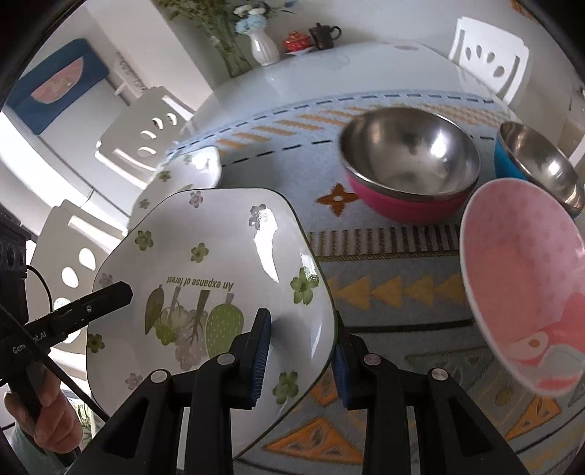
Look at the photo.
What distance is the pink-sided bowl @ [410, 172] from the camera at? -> 0.172 m.
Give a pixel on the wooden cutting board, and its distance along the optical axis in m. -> Not found.
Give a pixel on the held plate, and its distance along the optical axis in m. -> [219, 256], 0.159 m
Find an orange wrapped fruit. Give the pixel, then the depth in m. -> Orange wrapped fruit not visible.
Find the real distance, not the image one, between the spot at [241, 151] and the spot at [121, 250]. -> 0.233 m.
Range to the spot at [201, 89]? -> 0.598 m.
